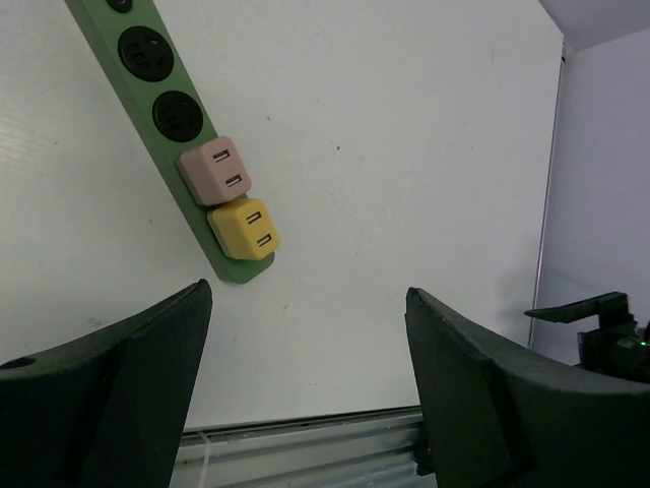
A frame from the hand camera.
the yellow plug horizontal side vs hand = Left.
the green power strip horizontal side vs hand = Left.
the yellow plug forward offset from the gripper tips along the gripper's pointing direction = 10.1 centimeters.
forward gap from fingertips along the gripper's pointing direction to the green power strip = 19.3 centimeters.
